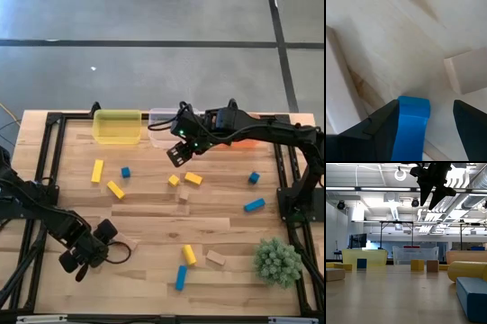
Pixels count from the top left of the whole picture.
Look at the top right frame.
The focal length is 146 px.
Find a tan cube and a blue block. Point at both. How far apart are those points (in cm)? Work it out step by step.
Tan cube: pixel (470, 70), depth ≈ 11.0 cm
Blue block: pixel (412, 123), depth ≈ 11.5 cm
Offset in the image plane ≈ 6.0 cm
Depth offset = 11.5 - 11.0 = 0.5 cm
Distance = sqrt(offset in the image plane^2 + depth offset^2) = sqrt(6.0^2 + 0.5^2) = 6.0 cm
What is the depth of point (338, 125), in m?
0.135
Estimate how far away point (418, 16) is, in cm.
13.4
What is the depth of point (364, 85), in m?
0.143
